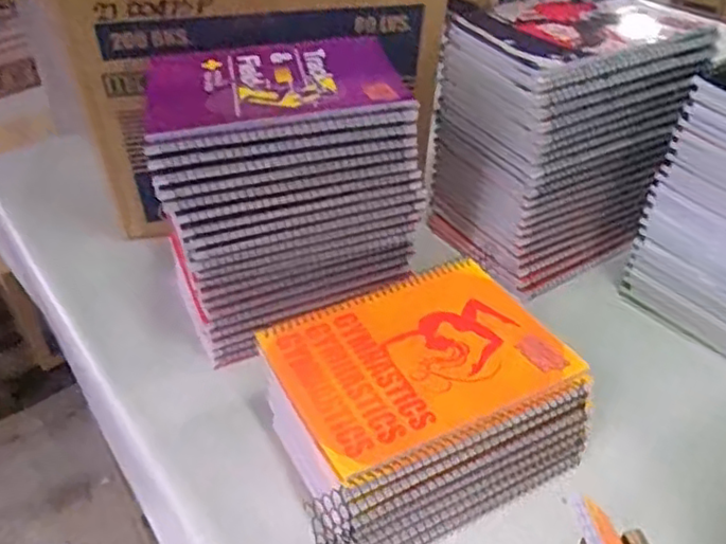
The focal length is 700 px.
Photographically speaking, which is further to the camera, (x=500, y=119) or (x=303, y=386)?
(x=500, y=119)

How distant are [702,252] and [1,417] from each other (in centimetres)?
143.9

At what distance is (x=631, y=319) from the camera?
659mm

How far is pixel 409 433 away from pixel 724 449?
270mm

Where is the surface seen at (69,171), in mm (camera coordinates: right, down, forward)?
(-431, -147, 1030)

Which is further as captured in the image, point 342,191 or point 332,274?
point 332,274

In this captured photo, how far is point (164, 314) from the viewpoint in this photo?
0.68 m

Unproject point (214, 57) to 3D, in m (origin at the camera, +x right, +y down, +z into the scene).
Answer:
(-0.125, -0.181, 0.592)

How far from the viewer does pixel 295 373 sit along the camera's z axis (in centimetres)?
51.0

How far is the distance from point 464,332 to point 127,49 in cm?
36.5

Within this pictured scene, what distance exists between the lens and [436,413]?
0.47 meters

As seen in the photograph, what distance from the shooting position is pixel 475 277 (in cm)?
58.2

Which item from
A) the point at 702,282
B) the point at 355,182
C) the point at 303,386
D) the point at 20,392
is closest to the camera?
the point at 303,386

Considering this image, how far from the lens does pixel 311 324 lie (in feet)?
1.76

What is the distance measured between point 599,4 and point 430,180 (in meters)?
0.24

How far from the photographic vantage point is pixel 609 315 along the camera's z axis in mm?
662

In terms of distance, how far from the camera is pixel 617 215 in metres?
0.69

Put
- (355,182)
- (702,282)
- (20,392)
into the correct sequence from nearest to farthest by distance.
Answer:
(355,182) < (702,282) < (20,392)

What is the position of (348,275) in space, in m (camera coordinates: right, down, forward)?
(-0.013, 0.003, 0.626)

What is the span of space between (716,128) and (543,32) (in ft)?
0.56

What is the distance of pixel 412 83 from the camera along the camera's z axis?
2.195 feet

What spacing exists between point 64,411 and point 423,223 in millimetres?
1086

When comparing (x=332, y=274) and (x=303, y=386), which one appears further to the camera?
(x=332, y=274)
